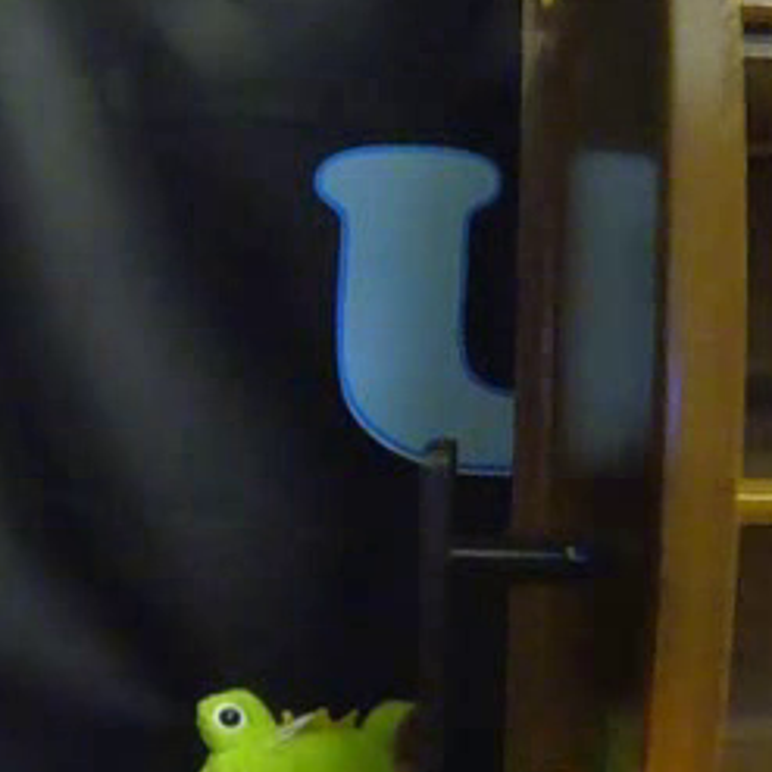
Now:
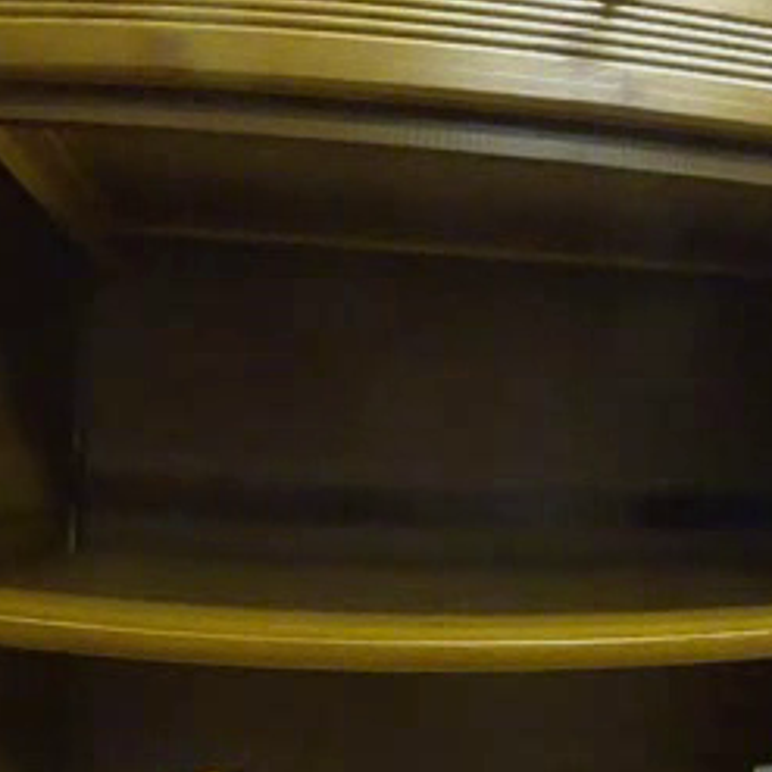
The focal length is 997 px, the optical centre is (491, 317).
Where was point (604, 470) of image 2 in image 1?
out of view
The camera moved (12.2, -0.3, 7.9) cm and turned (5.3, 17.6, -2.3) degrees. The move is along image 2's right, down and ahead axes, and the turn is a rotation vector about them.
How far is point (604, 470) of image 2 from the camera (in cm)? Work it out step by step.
In image 1: out of view, so can't triangulate
Depth by eye ~ 74.3 cm
